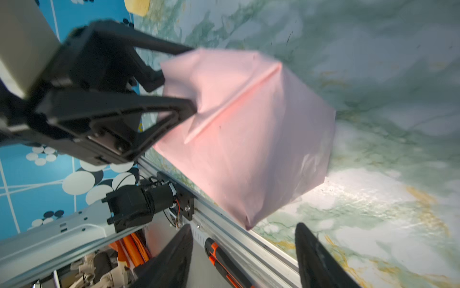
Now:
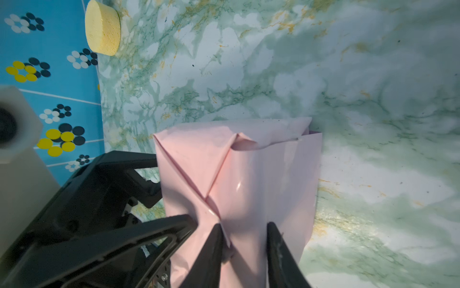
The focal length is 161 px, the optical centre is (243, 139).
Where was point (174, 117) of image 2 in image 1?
hidden
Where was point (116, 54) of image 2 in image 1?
[147, 13]
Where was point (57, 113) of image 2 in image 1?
hidden
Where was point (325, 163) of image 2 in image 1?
[332, 52]
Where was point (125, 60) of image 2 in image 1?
[154, 16]
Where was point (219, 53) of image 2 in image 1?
out of view
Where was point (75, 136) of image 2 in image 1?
hidden
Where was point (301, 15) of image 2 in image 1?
out of view
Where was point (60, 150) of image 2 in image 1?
hidden
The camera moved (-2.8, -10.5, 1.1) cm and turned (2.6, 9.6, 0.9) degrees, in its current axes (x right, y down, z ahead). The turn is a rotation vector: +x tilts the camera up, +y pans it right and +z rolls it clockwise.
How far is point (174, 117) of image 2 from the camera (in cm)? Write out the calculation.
Match in image 1: hidden, so can't triangulate
Estimated depth ≈ 30.5 cm
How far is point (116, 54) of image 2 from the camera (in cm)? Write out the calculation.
Match in image 1: (147, 13)
Lens distortion: small, but non-square pixels can throw off triangulation
Estimated depth ≈ 39.7 cm
